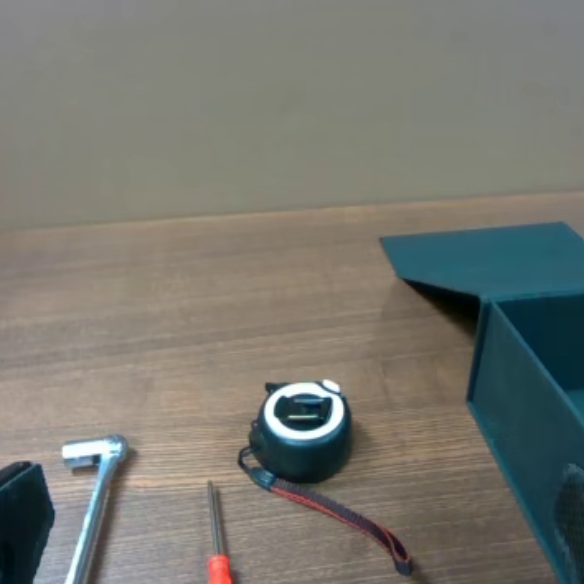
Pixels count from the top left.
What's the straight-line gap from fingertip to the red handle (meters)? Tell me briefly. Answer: The red handle is located 0.179 metres from the end effector's fingertips.
